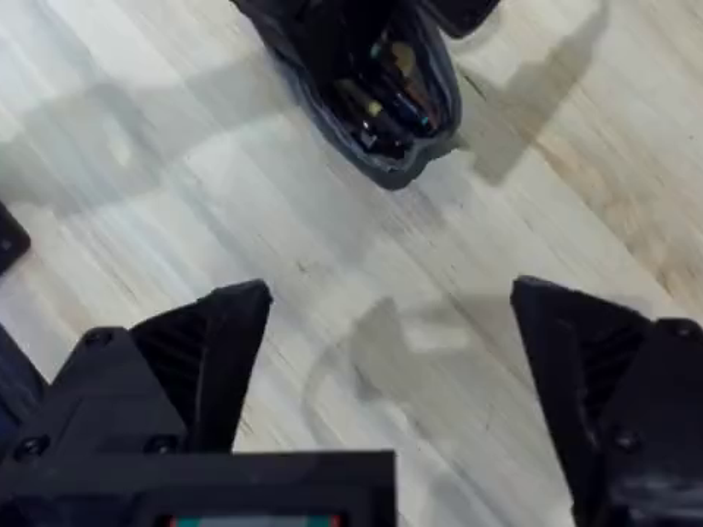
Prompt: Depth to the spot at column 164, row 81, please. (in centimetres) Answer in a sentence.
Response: The spot at column 164, row 81 lies at roughly 48.0 cm from the camera.

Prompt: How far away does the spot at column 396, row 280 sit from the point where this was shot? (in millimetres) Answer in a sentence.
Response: From the viewpoint of this photo, the spot at column 396, row 280 is 446 mm away.

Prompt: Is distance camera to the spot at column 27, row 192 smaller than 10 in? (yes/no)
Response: No.

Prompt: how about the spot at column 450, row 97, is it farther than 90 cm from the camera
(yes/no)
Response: No.

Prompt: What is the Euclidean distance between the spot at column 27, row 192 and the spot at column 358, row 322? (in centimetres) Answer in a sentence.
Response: The estimated distance from the spot at column 358, row 322 to the spot at column 27, row 192 is 32.0 cm.

